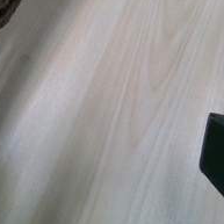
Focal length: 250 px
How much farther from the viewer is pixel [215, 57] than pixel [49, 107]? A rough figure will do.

around 51 mm

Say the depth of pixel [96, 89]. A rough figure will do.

around 153 mm

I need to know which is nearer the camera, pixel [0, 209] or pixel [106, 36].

pixel [0, 209]

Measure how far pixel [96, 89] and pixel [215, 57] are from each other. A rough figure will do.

around 91 mm

